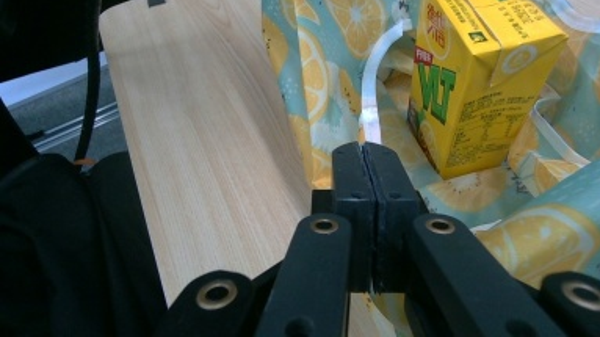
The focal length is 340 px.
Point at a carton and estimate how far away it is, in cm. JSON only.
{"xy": [489, 43], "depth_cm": 13.6}
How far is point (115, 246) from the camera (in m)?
0.311
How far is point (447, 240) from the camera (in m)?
0.065
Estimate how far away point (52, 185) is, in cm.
31.5
